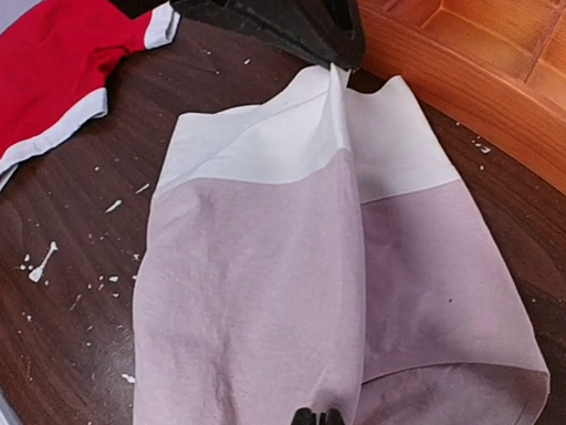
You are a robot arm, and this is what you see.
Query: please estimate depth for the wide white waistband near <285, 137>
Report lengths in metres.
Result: 0.202m.
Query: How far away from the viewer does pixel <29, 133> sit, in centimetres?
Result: 25.4cm.
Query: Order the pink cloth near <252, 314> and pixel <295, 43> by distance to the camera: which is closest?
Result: Pixel <295, 43>.
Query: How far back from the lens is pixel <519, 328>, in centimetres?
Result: 15.1cm.
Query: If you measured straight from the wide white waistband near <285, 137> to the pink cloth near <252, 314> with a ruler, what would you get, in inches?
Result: 3.7in.
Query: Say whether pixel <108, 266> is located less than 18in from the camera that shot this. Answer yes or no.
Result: Yes.
